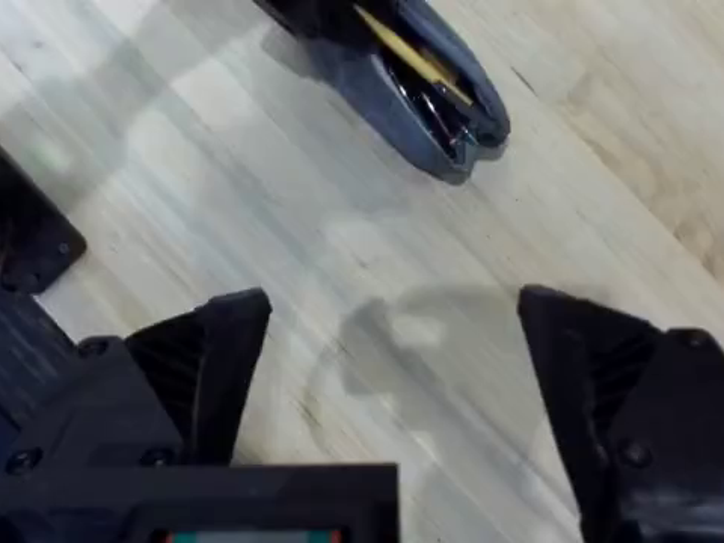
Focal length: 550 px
I want to know how far the point at (601, 145) is from the camera.
1) 0.86 m
2) 0.46 m
Answer: 2)
Say which is nearer to the lens: the yellow pen at (414, 56) or the point at (254, 243).
1) the yellow pen at (414, 56)
2) the point at (254, 243)
Answer: 1)
How far from the camera would you say the bag at (414, 91) is?
1) 0.42 m
2) 0.15 m
3) 0.21 m
4) 0.30 m
Answer: 1)
Where along the depth axis is the point at (595, 133), counting from the camera?
1) 0.46 m
2) 0.33 m
Answer: 1)
